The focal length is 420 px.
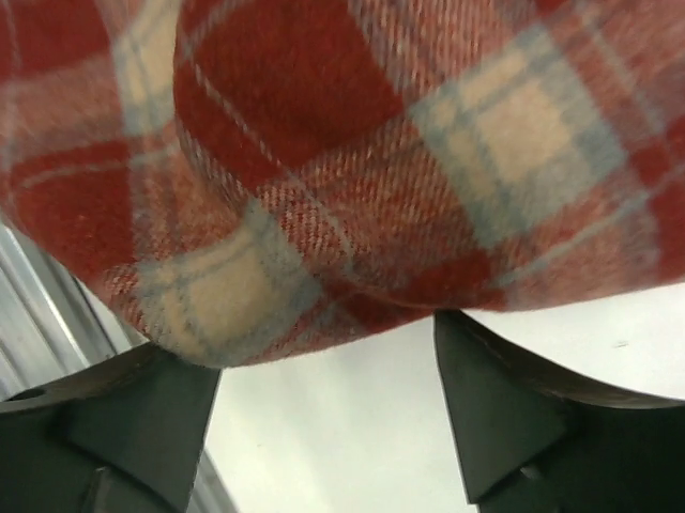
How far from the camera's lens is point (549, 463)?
0.065 metres

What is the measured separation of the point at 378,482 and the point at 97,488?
200 mm

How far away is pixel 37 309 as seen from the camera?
0.221 metres

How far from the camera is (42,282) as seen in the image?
21.5 centimetres

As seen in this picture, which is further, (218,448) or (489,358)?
(218,448)

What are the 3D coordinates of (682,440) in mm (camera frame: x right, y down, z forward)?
(36, 20, 44)

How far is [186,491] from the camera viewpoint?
110 millimetres

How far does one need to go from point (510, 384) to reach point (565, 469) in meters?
0.021

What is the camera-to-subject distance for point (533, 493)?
0.235 feet

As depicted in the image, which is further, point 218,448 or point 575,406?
point 218,448

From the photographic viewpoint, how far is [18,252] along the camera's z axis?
21.3 centimetres

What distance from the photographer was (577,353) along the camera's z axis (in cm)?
20.5

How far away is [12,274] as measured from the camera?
21.6cm

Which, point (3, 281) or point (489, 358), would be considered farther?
point (3, 281)

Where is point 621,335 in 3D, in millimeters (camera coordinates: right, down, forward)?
(135, 37, 202)

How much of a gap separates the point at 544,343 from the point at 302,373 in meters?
0.123

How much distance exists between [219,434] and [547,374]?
0.671 feet

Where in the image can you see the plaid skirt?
(353,160)
